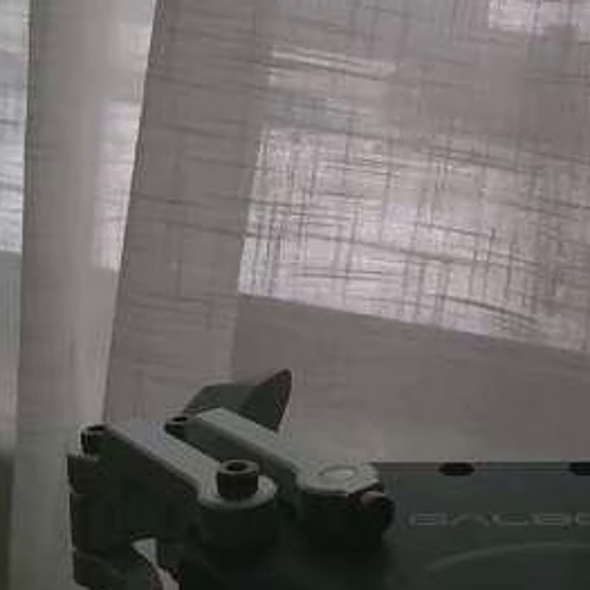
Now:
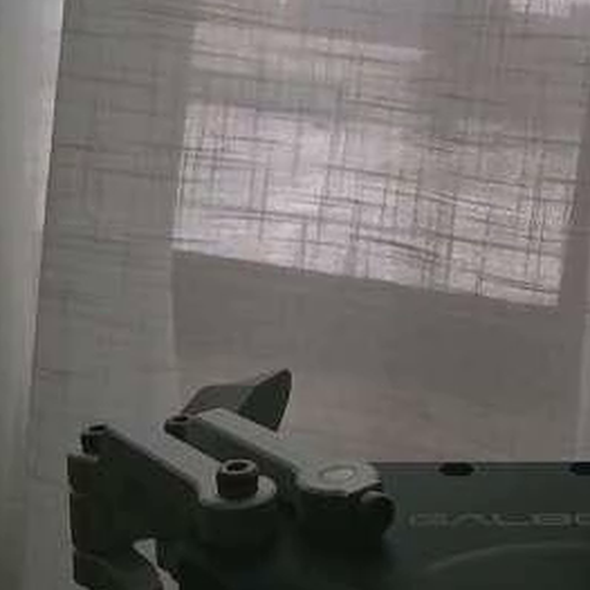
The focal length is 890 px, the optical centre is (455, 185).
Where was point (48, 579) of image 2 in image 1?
out of view
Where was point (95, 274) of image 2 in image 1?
[173, 336]
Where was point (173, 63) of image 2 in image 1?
[263, 115]
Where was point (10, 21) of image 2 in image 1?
[80, 61]
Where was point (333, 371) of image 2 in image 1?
[413, 437]
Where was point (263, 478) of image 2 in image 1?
on the gripper
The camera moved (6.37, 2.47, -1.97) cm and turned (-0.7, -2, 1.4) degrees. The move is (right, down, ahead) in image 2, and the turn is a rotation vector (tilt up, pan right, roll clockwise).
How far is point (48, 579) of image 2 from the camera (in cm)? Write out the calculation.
Same point in image 1: out of view, so can't triangulate
Depth by eye ≈ 45.8 cm
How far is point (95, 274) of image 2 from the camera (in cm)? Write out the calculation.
Same point in image 1: (173, 336)
Lens distortion: small
With the camera's turn undone = (173, 336) rotated by (0.7, 2, -1.4) degrees = (211, 330)
Disparity in x = 211 - 95 = 116 px
Pixels from centre = 211 - 455 = -244 px
Depth = (focal length * move right - pixels from centre * move ahead) / disparity = (890 * 6.37 - (-244) * (-1.97)) / 116 = (5669.3 - 480.68) / 116 = 5188.62 / 116 = 44.7 cm
